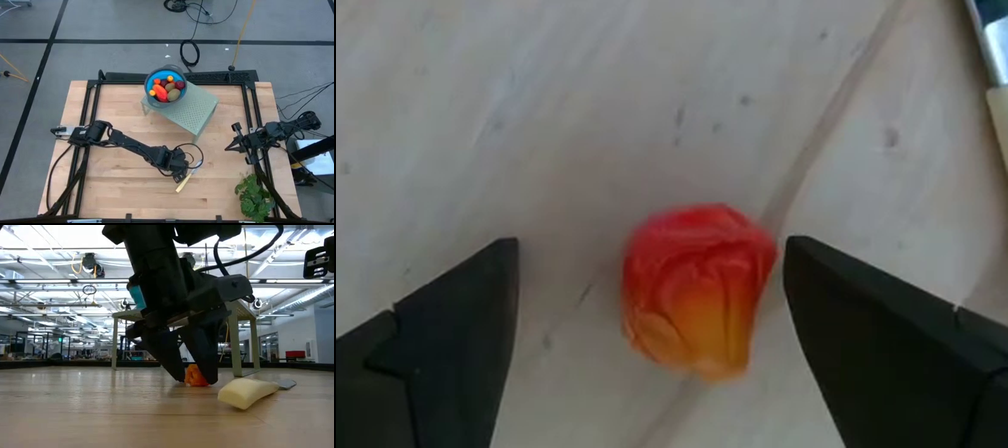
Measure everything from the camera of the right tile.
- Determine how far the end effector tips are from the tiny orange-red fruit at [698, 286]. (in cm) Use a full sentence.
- The separation between the fingertips and the tiny orange-red fruit at [698, 286] measures 2.1 centimeters.
